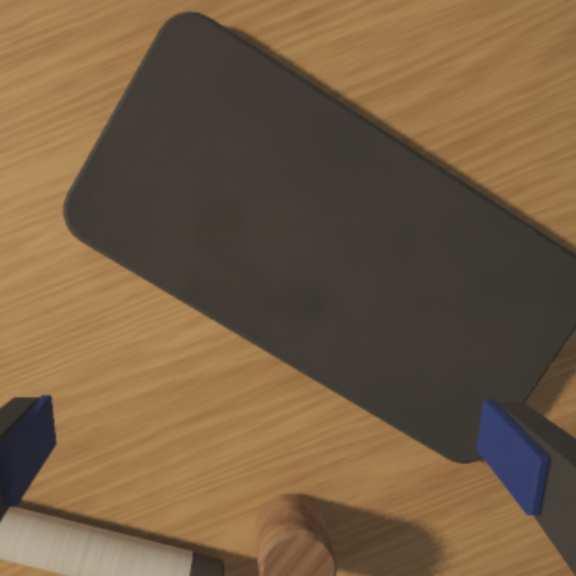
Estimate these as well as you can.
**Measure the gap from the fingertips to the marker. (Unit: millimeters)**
108

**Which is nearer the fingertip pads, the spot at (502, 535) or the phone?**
phone

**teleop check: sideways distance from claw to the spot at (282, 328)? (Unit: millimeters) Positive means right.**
8

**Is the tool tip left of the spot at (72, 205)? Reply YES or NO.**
NO

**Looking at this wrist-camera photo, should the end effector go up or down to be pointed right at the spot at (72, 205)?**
up

